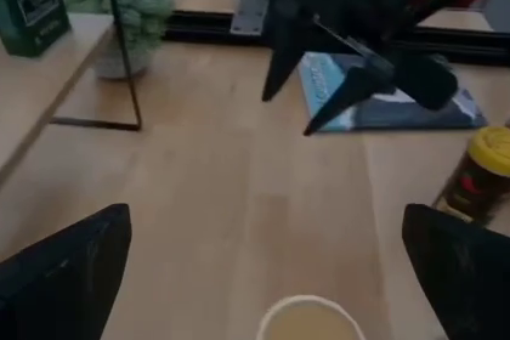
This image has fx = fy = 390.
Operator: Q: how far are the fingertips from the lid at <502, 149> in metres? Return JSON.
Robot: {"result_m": 0.278}
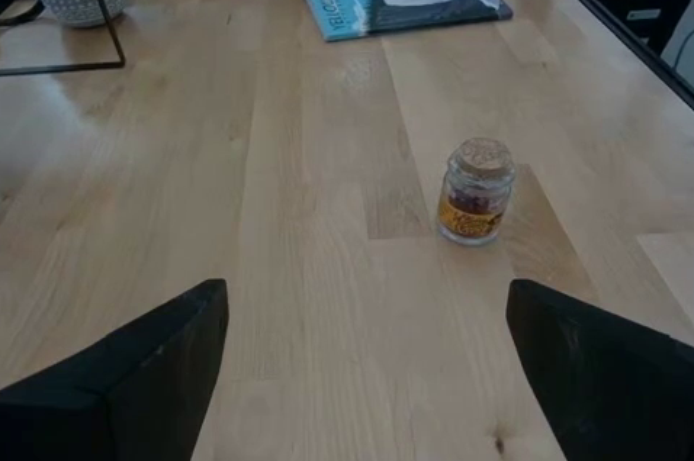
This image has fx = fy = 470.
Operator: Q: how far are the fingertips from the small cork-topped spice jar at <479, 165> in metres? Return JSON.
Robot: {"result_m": 0.179}
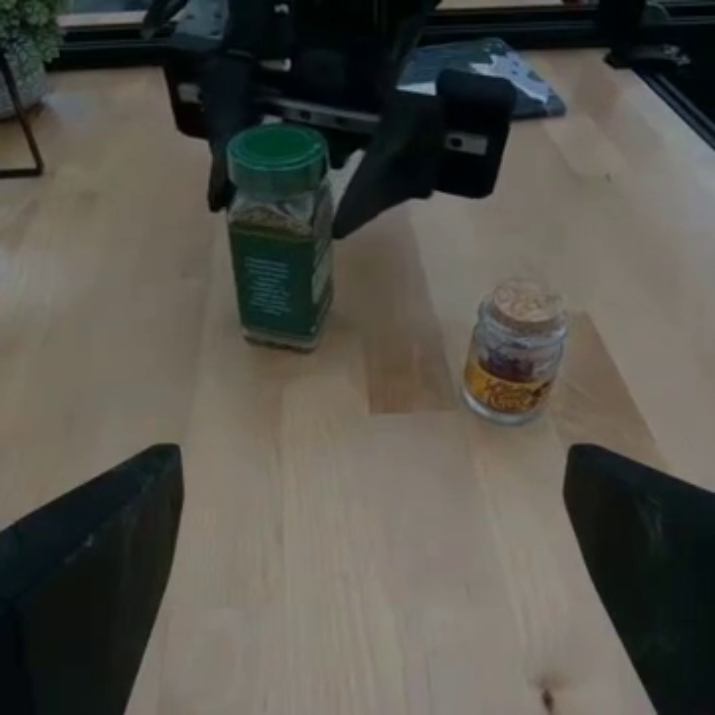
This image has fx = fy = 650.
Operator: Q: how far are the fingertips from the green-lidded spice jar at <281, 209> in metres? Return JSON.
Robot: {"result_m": 0.192}
